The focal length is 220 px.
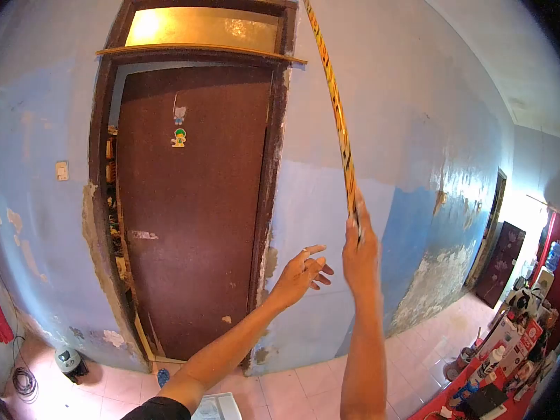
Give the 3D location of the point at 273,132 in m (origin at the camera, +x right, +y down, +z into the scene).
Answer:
(-0.024, -0.317, 0.850)

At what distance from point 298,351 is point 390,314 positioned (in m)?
0.842

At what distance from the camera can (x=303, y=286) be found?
1.204 feet

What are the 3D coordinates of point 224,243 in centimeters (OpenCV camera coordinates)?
(-27.0, 16.6, 102.7)

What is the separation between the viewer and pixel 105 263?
74.0cm

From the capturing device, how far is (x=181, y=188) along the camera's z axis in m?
0.948

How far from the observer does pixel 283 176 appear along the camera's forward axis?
0.898 metres

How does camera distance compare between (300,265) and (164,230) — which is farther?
(164,230)

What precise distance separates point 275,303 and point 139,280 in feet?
3.604

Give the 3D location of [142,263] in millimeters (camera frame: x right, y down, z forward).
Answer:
(-780, 307, 1025)

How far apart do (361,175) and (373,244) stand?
71.2cm

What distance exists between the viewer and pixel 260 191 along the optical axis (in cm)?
95.0

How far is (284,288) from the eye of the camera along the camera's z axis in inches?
14.49

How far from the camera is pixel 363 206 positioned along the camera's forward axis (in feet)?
1.137

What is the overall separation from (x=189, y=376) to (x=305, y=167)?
0.847 meters

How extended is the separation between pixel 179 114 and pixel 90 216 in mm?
615

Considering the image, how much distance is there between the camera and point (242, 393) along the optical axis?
1.117m

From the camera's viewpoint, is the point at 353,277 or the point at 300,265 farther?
the point at 300,265

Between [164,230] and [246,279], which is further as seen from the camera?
[246,279]

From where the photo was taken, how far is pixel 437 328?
182.1cm

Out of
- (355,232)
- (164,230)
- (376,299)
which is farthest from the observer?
(164,230)

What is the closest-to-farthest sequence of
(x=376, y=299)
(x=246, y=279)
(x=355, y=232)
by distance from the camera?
(x=376, y=299), (x=355, y=232), (x=246, y=279)

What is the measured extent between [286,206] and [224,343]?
26.56 inches
